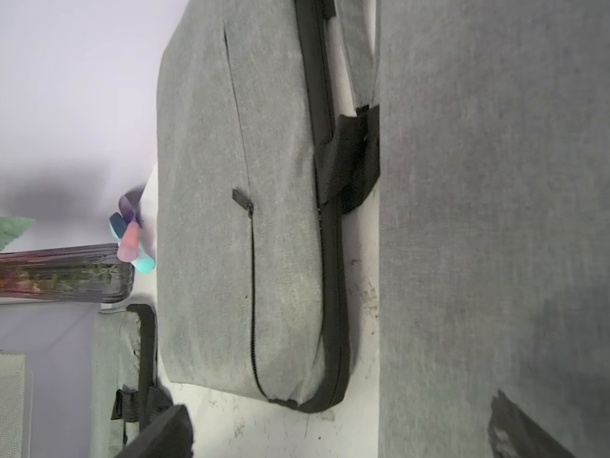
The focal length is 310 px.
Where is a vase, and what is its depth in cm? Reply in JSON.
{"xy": [80, 274], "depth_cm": 54.5}
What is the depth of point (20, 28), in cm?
36.0
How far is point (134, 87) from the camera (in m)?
0.451
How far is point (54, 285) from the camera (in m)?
0.523
